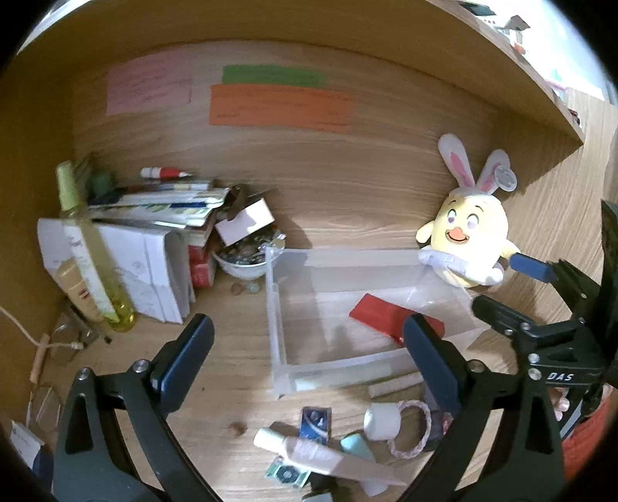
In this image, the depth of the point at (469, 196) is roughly thirty-three centimetres.
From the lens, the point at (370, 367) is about twenty centimetres away.
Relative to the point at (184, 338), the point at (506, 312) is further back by three centimetres.
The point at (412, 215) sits forty-three centimetres from the camera.
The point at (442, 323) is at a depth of twenty-seven centimetres.
